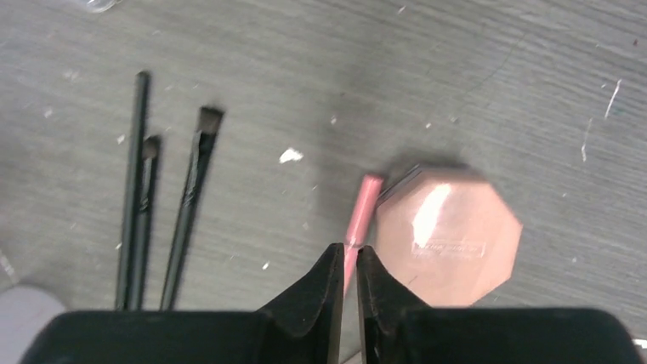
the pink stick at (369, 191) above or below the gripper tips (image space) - above
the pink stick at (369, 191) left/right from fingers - 10 mm right
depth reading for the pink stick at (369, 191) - 182 mm
